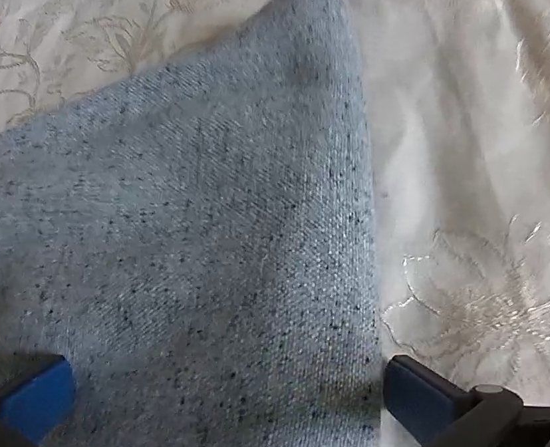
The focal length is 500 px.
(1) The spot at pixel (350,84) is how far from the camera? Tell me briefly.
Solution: Maybe 0.178 m.
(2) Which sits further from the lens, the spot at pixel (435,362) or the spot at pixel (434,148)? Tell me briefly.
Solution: I'd go with the spot at pixel (434,148).
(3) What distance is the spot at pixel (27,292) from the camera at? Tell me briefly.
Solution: 0.160 m or so.
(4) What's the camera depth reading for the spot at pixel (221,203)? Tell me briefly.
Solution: About 0.158 m.
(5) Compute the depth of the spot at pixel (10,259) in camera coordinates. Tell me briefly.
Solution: Roughly 0.169 m.
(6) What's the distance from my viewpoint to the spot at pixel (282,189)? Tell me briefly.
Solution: About 0.156 m from the camera.
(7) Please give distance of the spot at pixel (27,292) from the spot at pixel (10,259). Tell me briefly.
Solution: I'd say 0.019 m.
